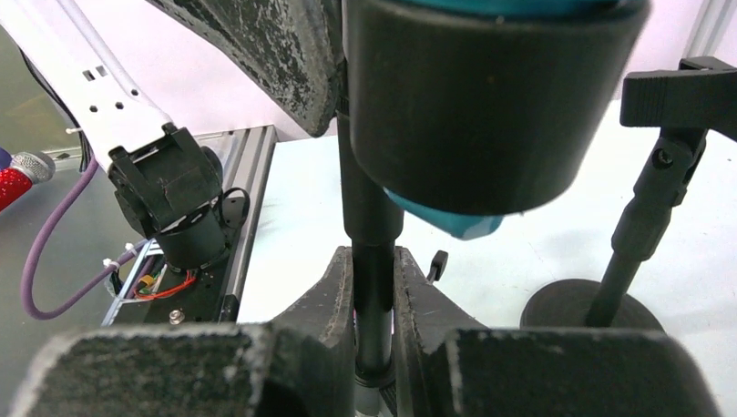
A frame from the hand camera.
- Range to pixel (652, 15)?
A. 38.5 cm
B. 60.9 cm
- B
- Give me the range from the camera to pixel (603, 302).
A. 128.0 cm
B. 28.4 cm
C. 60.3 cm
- B
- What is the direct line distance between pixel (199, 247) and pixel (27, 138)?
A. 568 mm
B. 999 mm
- A
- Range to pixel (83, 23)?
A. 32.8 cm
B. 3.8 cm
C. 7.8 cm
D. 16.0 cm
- A
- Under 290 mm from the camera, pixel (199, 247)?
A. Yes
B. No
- B
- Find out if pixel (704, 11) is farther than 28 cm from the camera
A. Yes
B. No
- A
